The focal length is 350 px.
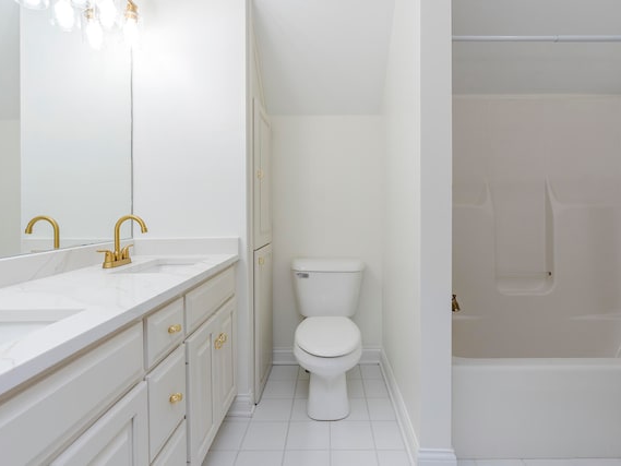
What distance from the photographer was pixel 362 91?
221 centimetres

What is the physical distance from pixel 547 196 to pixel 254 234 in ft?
6.26

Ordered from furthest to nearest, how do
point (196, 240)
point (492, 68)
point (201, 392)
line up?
point (492, 68) > point (196, 240) > point (201, 392)

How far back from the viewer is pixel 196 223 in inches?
69.9

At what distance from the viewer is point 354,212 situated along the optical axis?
2.38 metres

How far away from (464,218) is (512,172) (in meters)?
0.44

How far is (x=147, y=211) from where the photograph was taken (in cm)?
179

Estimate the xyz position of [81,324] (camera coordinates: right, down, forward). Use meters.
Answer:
(-0.43, 0.17, 0.68)

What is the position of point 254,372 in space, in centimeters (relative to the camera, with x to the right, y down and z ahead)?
(-29, 74, 184)

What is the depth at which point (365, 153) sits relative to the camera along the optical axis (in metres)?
2.36

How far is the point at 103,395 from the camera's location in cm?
71

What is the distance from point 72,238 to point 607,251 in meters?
2.96

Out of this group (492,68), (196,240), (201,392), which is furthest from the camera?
(492,68)

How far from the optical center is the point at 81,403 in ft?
2.11

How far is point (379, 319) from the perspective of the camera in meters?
2.40

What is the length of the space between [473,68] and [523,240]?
1.15 meters

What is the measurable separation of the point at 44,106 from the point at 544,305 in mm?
2781

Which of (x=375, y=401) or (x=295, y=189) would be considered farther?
(x=295, y=189)

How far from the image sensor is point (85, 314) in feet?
2.43

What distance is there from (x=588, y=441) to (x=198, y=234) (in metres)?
1.95

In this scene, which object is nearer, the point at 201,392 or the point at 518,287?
the point at 201,392

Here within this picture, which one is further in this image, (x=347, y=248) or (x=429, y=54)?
(x=347, y=248)

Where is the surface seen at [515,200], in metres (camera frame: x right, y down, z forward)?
(1.36, -0.22, 2.24)
